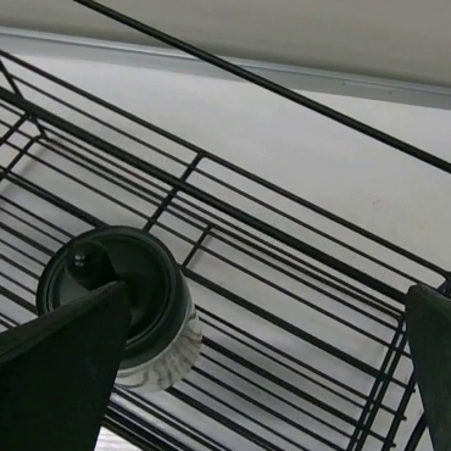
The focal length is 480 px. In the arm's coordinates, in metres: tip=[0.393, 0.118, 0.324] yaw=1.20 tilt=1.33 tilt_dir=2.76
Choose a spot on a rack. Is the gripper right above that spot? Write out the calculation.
Rack: at (290, 422)
Spot straight below the gripper: (261, 407)
Error right in the image ≈ 0.026 m
Error up in the image ≈ -0.012 m
Image right, in the arm's axes = (cos(yaw), sin(yaw)) = (cos(1.20), sin(1.20)) = (0.362, 0.932)
Image up, in the arm's axes = (-sin(yaw), cos(yaw)) = (-0.932, 0.362)
Move = error right · image right + error up · image up = 0.026 · (0.362, 0.932) + (-0.012) · (-0.932, 0.362) = (0.021, 0.020) m
New position = tip + move = (0.393, 0.118) + (0.021, 0.020) = (0.414, 0.138) m
Distance to move = √(0.021² + 0.020²) = 0.029 m
Lined up (within 0.02 m)? 0.029 ≥ 0.02, so no
